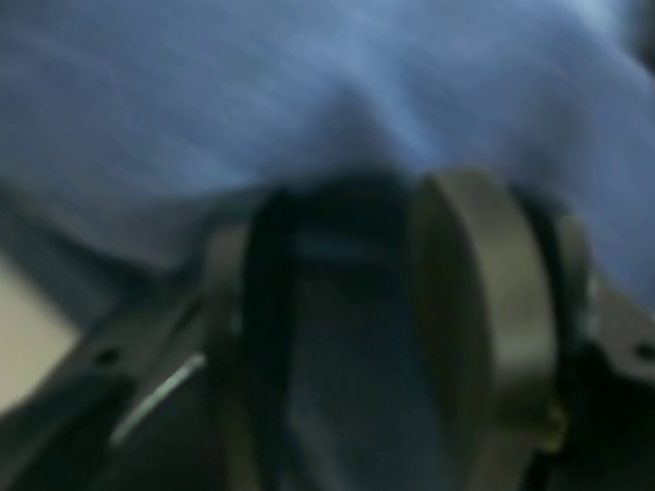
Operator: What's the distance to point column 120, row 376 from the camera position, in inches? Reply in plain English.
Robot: Point column 120, row 376 has a depth from the camera of 3.1 in.
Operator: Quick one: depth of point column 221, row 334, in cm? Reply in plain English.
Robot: The distance between the lens and point column 221, row 334 is 8.4 cm.
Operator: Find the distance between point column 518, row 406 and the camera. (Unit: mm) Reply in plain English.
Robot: Point column 518, row 406 is at a depth of 82 mm.
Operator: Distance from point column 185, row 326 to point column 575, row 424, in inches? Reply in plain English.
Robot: The real-world distance between point column 575, row 424 and point column 185, row 326 is approximately 1.8 in.
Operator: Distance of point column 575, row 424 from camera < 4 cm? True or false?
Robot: false
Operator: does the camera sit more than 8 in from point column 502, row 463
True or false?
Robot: false
